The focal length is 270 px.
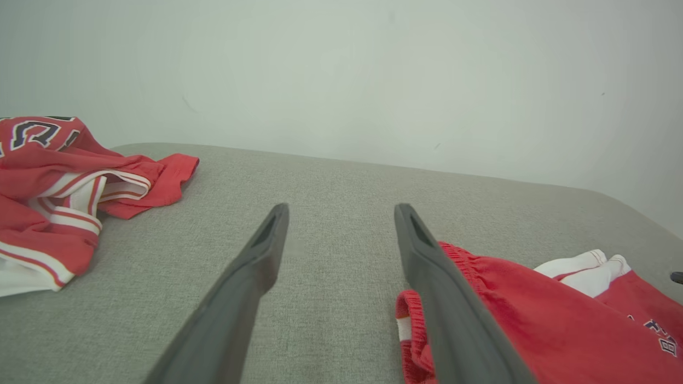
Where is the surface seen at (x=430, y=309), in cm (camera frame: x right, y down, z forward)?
(2.3, 3.1, 7.2)

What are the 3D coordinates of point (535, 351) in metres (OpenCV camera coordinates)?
(0.143, 0.118, 0.198)

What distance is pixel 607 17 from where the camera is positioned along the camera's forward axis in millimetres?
529

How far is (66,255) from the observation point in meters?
0.20

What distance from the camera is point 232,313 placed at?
0.214ft

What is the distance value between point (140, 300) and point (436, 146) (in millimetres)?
620

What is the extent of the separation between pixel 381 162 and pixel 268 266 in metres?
0.60

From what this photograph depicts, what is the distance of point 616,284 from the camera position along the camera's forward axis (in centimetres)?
27.7

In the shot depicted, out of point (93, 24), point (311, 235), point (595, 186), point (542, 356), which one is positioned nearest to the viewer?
point (542, 356)

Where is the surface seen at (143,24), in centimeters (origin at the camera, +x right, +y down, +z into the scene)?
(-36.5, -30.8, 46.5)

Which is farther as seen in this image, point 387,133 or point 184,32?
point 387,133

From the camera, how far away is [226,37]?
0.49 meters

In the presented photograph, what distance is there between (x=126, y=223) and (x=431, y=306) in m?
0.30

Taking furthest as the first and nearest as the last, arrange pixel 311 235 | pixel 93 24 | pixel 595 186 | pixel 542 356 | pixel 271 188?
pixel 595 186 → pixel 93 24 → pixel 271 188 → pixel 311 235 → pixel 542 356

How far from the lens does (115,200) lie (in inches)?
10.41

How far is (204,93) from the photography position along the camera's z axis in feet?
1.76

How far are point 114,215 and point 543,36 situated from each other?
2.578ft

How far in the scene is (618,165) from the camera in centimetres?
72.9

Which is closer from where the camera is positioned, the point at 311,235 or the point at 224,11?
the point at 311,235

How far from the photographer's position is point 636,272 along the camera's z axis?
30.9 cm

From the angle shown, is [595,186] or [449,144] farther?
[595,186]

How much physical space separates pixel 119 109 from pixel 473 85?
0.75m

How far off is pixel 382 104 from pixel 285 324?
498 mm
